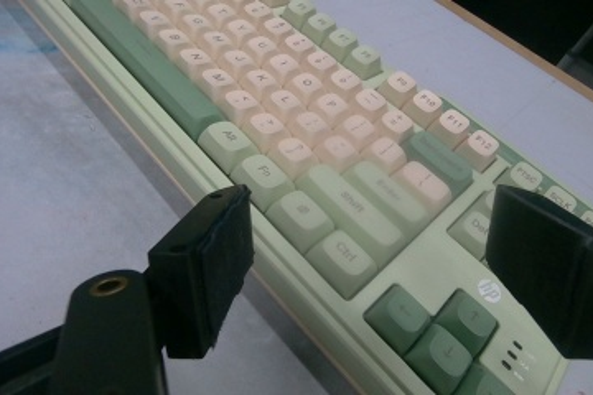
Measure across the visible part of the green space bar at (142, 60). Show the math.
Physical span ≈ 1.7 cm
Edges: (131, 72), (156, 48)
Span in pixels = sqrt((156 - 131)^2 + (72 - 48)^2) = 35 px
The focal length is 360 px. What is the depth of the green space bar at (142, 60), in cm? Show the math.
Depth = focal length * physical span / span in pixels = 360 * 1.7 / 35 = 17.5 cm
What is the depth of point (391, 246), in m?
0.139
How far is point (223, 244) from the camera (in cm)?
7.8
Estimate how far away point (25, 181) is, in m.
0.144
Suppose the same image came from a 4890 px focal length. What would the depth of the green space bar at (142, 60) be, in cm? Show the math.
Depth = focal length * physical span / span in pixels = 4890 * 1.7 / 35 = 237.5 cm
